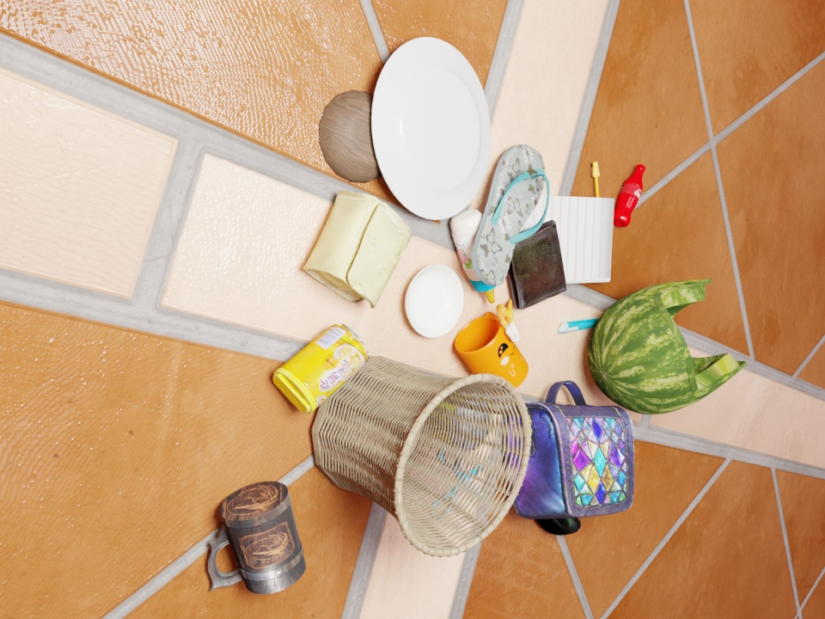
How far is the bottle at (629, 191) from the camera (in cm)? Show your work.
Edge pixels: (642, 164), (616, 226)
Physical size parallel to the image plane ≈ 12.1 cm
Apparent size = √((642 - 616)² + (226 - 164)²) = 67 px
Focal length ≈ 790 px
Distance from the camera = focal length · physical size / apparent size = 790 · 12.1 / 67 = 142.7 cm
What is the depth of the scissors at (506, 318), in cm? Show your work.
Edge pixels: (506, 300), (515, 343)
Physical size parallel to the image plane ≈ 6.6 cm
Apparent size = √((515 - 506)² + (343 - 300)²) = 44 px
Distance from the camera = focal length · physical size / apparent size = 790 · 6.6 / 44 = 118.5 cm
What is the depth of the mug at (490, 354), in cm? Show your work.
Edge pixels: (472, 319), (518, 386)
Physical size parallel to the image plane ≈ 12.3 cm
Apparent size = √((518 - 472)² + (386 - 319)²) = 81 px
Distance from the camera = focal length · physical size / apparent size = 790 · 12.3 / 81 = 120.0 cm
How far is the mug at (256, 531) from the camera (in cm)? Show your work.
Edge pixels: (261, 481), (261, 594)
Physical size parallel to the image plane ≈ 13.5 cm
Apparent size = 594 - 481 = 113 px
Distance from the camera = focal length · physical size / apparent size = 790 · 13.5 / 113 = 94.4 cm
